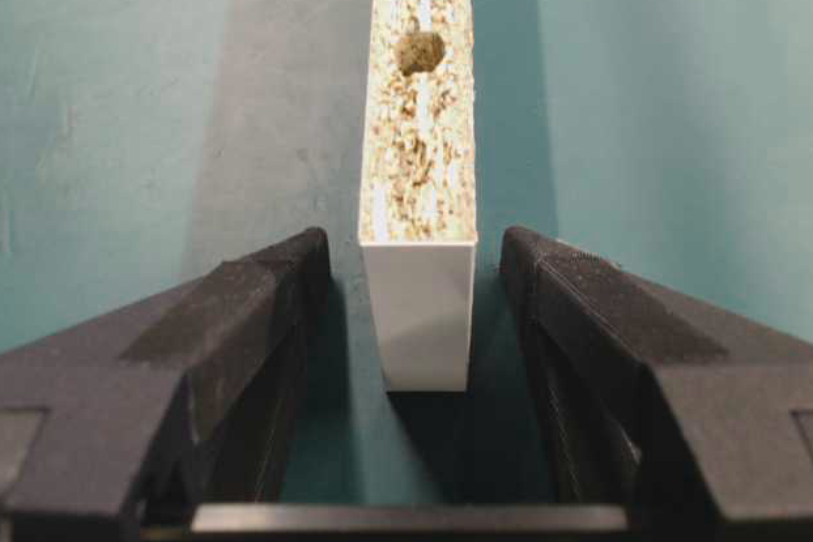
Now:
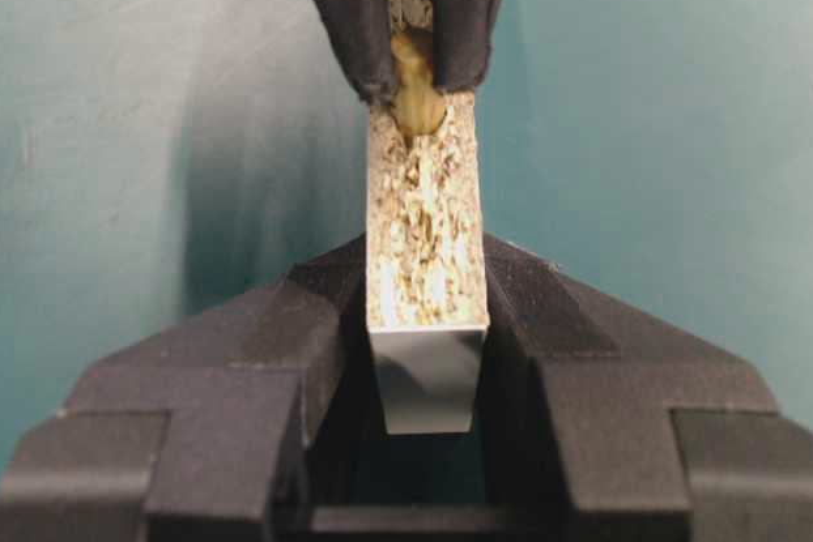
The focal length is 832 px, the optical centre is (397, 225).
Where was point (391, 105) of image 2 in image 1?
moved
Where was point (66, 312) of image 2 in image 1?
[101, 271]
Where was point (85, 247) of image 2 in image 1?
[121, 211]
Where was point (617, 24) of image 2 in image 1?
[638, 8]
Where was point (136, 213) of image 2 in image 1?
[171, 180]
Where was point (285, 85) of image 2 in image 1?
[317, 64]
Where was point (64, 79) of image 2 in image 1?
[104, 59]
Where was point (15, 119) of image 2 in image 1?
[56, 95]
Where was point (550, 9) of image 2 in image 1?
out of view
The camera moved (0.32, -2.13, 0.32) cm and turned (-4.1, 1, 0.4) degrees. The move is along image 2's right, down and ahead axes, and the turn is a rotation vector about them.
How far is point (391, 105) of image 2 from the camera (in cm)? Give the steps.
Same point in image 1: it moved, so can't triangulate
Depth ≈ 14.4 cm
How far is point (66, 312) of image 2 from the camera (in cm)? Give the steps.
Same point in image 1: (101, 271)
Lens distortion: small
Corrected for the turn = (101, 271) rotated by (4.1, -1, -0.4) degrees = (85, 214)
Disparity in y = 214 − 312 = -98 px
Pixels from centre = 214 − 225 = -11 px
Depth = (focal length × move down − pixels from centre × move ahead) / disparity = (832 × (-2.13) − (-11) × 0.32) / (-98) = (-1772.16 − (-3.52)) / (-98) = -1768.64 / (-98) = 18.0 cm
